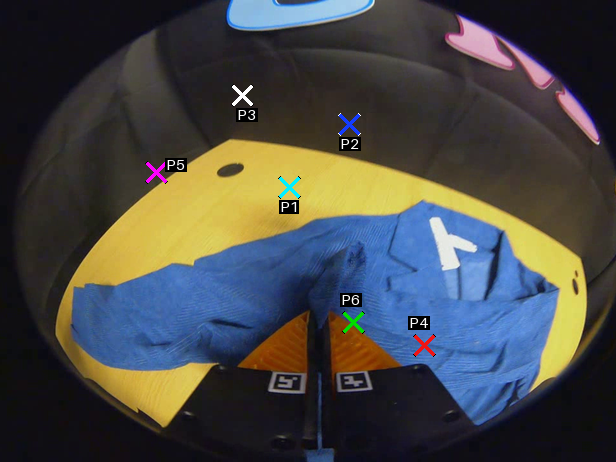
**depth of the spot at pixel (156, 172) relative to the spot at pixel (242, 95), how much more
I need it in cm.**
9.1

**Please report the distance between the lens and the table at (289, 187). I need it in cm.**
32.6

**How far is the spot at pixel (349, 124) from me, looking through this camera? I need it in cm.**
32.7

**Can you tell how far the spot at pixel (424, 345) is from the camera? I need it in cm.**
14.4

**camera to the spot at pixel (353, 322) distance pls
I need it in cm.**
16.7

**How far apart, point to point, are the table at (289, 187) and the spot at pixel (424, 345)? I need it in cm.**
30.6

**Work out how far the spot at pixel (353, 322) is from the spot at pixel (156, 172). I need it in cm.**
57.8

